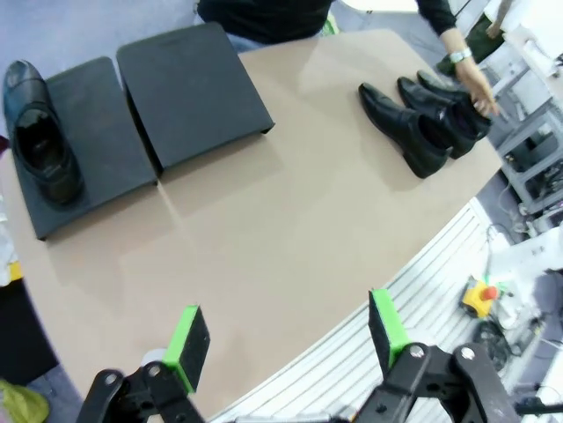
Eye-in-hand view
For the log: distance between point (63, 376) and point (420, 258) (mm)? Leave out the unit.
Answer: 1427
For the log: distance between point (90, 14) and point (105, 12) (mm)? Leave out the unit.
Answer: 118
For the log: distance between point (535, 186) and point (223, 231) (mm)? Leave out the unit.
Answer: 2694
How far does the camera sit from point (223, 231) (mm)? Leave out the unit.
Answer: 519
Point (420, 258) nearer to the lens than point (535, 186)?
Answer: Yes.
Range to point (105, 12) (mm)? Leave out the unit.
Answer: 1691
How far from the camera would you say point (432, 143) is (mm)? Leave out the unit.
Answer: 645
